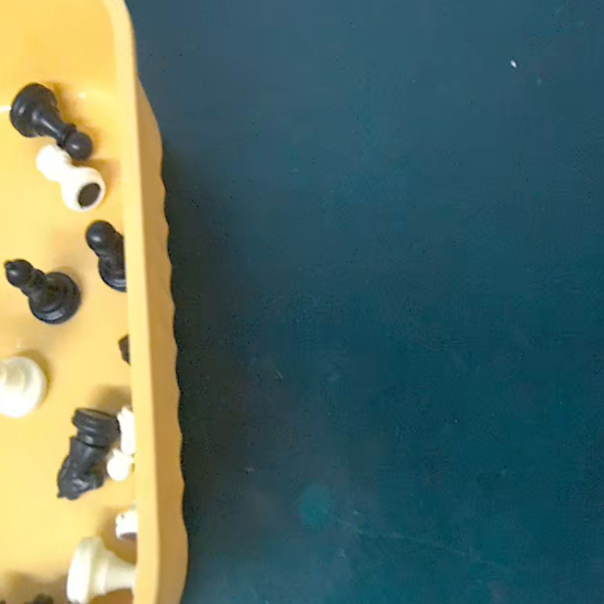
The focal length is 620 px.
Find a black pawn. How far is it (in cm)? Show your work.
Position in the image: (53, 295)
Edge pixels: (26, 261), (69, 318)
Apparent span = √((69 - 26)² + (318 - 261)²) = 71 px
True span ≈ 2.8 cm
Distance from the camera = focal length · true span / apparent span = 620 · 2.8 / 71 = 24.5 cm
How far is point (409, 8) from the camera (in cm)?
27.5
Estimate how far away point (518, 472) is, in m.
0.221
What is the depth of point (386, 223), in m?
0.251
